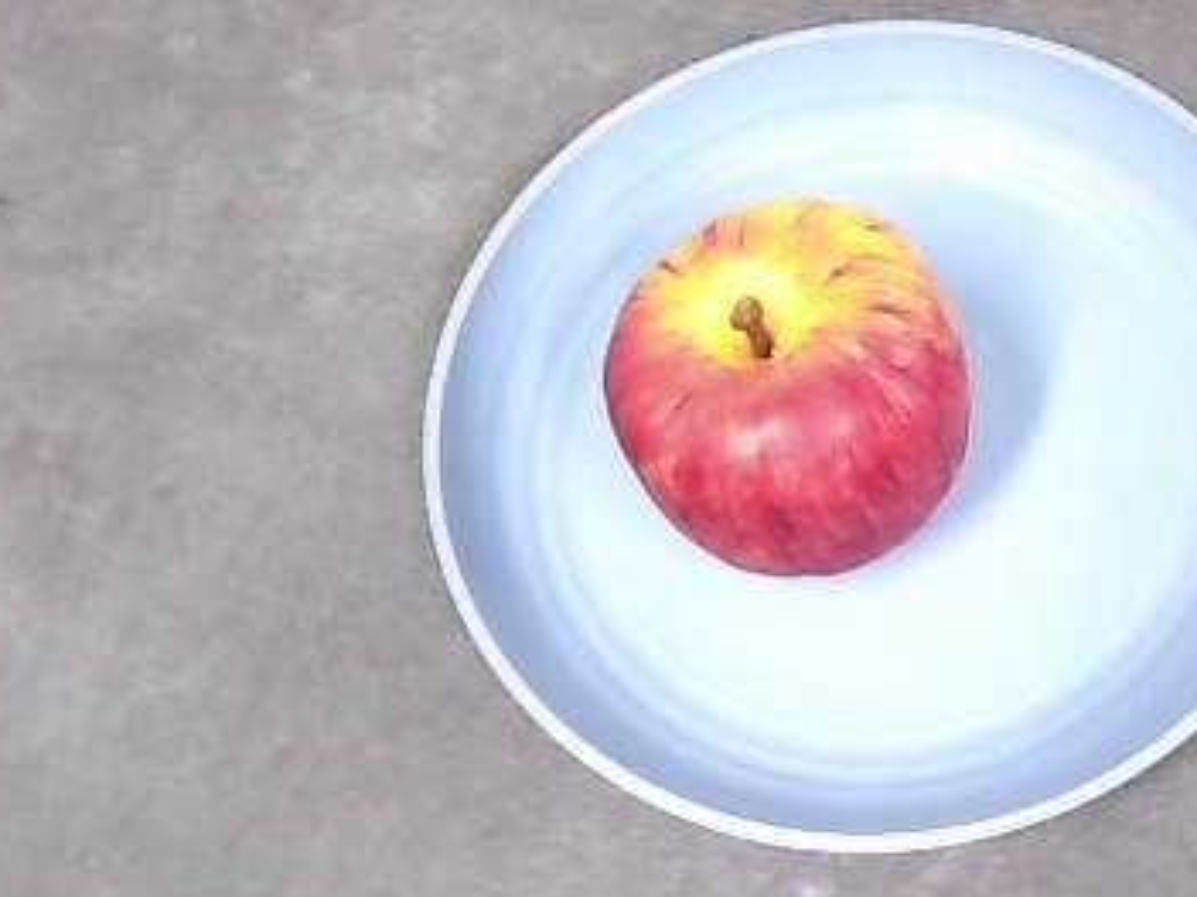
### Claim one says the blue plate at (1116, 571) is the smaller object; claim two says the red apple is the smaller object. Which is right, claim two or claim one? Format: JSON
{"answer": "claim two"}

### Assuming x increases rightward, does the red apple have a larger x-coordinate than the image's centre pixel? Format: JSON
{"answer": "yes"}

